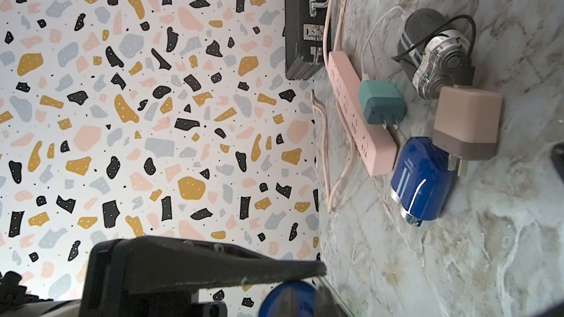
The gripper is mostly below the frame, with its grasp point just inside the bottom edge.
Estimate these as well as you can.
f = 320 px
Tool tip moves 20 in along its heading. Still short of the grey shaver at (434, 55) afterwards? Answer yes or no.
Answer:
no
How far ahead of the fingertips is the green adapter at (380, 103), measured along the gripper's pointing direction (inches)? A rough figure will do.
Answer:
In the pointing direction, the distance still to close between the jaws and the green adapter at (380, 103) is 10 in.
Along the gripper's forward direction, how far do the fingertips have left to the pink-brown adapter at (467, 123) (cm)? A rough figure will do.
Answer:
To be level with the pink-brown adapter at (467, 123), the gripper must still advance 13 cm.
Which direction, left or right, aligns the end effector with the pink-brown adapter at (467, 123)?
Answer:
Measured against the claw, the pink-brown adapter at (467, 123) lies right.
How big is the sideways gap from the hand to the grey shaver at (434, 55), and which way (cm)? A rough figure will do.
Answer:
The lateral move that lines the hand up with the grey shaver at (434, 55) is 10 cm right.
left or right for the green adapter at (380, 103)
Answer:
To center on the green adapter at (380, 103), the arm must translate right.
